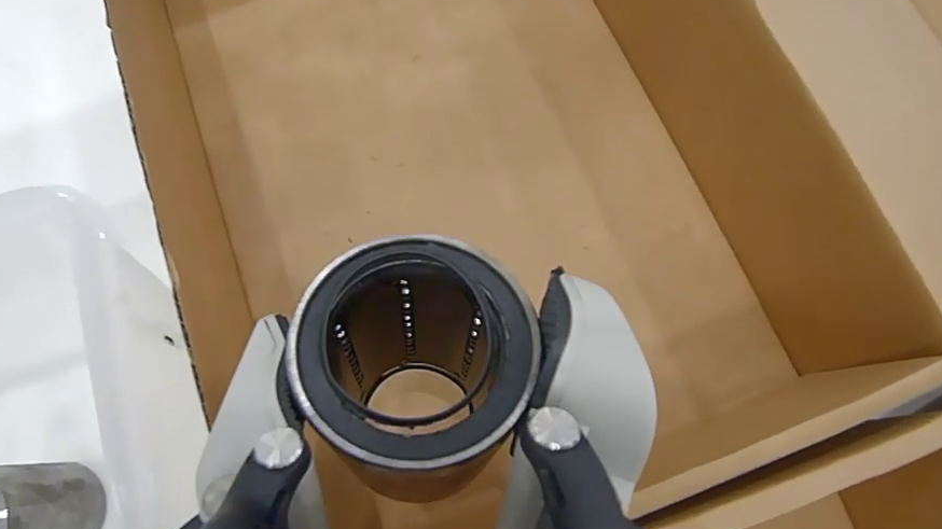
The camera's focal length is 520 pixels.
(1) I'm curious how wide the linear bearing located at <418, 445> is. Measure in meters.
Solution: about 0.052 meters
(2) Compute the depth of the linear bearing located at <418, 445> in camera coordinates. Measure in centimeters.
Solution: about 9.7 centimeters
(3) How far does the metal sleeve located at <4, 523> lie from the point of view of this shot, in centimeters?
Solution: about 15.5 centimeters
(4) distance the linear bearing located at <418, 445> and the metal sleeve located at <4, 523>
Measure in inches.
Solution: about 5.8 inches
